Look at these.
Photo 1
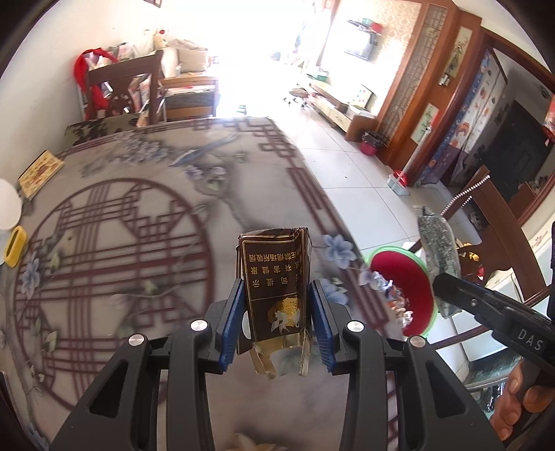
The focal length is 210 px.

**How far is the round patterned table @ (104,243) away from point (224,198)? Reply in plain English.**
I get 22.1 cm.

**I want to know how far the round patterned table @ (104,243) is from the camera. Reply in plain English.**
It's roughly 25.5 cm from the lens.

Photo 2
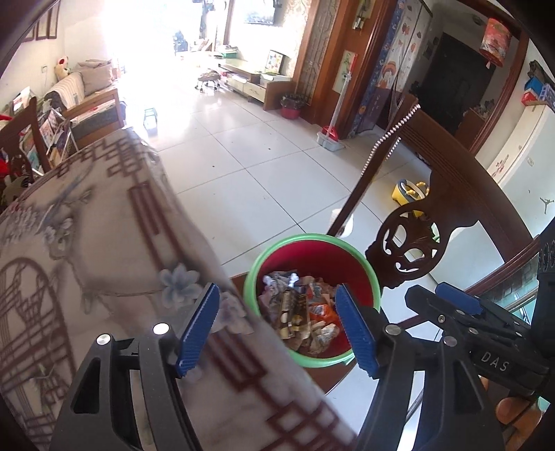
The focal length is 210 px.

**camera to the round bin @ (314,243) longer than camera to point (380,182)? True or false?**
False.

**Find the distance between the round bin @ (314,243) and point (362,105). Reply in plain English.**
Just about 205.4 cm.

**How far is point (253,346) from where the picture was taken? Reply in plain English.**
21.1 cm from the camera.

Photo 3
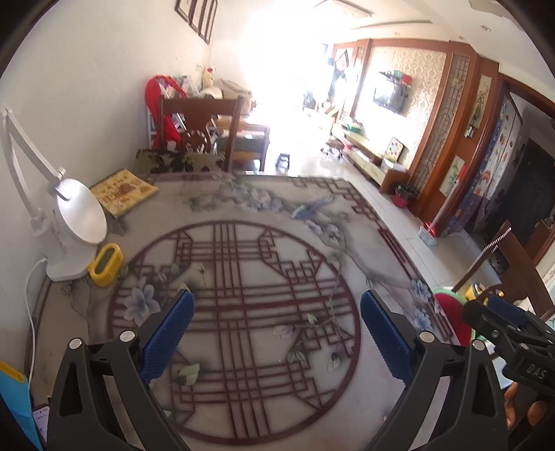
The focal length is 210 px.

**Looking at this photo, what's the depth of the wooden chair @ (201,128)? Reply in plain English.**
85.9 cm, roughly.

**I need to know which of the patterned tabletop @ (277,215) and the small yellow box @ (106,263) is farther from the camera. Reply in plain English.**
The patterned tabletop is the farther one.

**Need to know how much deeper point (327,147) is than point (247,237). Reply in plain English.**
Point (327,147) sits 279.0 cm further back.

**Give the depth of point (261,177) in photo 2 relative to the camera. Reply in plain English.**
Close to 146.2 cm.

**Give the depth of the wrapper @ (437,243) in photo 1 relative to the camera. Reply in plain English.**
Maybe 12.7 cm.

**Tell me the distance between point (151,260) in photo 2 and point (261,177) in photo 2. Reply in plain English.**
Roughly 129.2 cm in a straight line.

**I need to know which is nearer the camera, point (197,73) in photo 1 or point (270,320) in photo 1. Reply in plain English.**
Point (270,320) in photo 1, by the look of it.

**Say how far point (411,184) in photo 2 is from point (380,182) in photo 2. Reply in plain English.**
About 29.5 cm, straight-line.

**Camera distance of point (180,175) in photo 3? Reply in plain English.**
Roughly 59.0 cm.

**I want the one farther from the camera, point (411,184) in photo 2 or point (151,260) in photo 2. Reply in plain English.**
I think point (411,184) in photo 2.

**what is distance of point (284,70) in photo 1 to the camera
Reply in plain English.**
About 342.1 cm from the camera.

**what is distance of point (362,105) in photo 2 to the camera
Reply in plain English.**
177.0 cm from the camera.

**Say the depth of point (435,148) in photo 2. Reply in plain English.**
Roughly 30.8 cm from the viewpoint.

